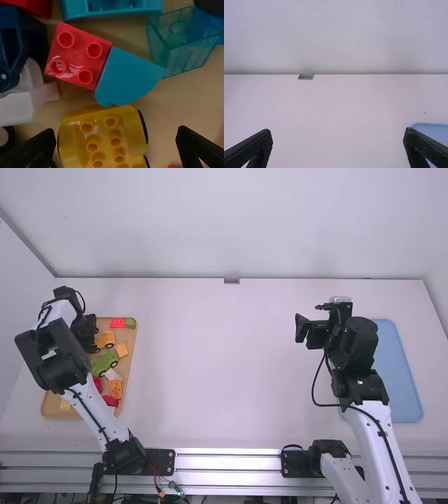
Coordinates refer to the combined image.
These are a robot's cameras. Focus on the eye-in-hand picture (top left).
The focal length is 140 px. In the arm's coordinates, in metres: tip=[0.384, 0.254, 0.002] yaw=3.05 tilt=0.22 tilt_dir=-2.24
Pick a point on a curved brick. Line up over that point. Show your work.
Curved brick: pixel (128, 77)
Going straight down, the gripper lands at: (115, 134)
Gap right in the picture ≈ 0.007 m
Gap up in the picture ≈ 0.042 m
Picture right, in the arm's axes = (cos(yaw), sin(yaw)) = (cos(3.05), sin(3.05)) = (-0.996, 0.091)
Picture up, in the arm's axes = (-sin(yaw), cos(yaw)) = (-0.091, -0.996)
Move = gap right * picture right + gap up * picture up = 0.007 * (-0.996, 0.091) + 0.042 * (-0.091, -0.996) = (-0.011, -0.041) m
Goal = tip + move = (0.384, 0.254) + (-0.011, -0.041) = (0.373, 0.213) m
Length of the move = sqrt((-0.011)^2 + (-0.041)^2) = 0.042 m
Lined up already (within 0.02 m)? 0.042 >= 0.02, so no
